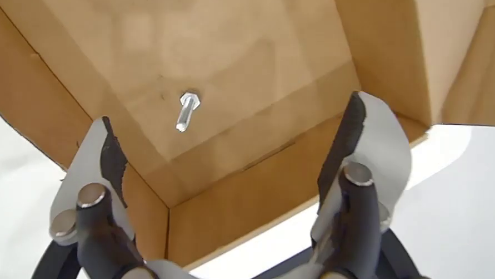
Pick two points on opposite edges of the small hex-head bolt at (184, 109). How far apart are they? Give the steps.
Actual size ≈ 3.1 cm
Opposite edges: (175, 128), (194, 92)
Apparent size = √((194 − 175)² + (128 − 92)²) = 41 px
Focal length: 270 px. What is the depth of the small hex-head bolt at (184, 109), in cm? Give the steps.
Depth = focal length × actual size / apparent size = 270 × 3.1 / 41 = 20.4 cm
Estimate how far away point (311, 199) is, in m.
0.180
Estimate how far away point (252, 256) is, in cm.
28.7
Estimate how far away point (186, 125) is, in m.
0.206
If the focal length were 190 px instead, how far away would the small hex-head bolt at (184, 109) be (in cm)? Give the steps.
Depth = focal length × actual size / apparent size = 190 × 3.1 / 41 = 14.4 cm
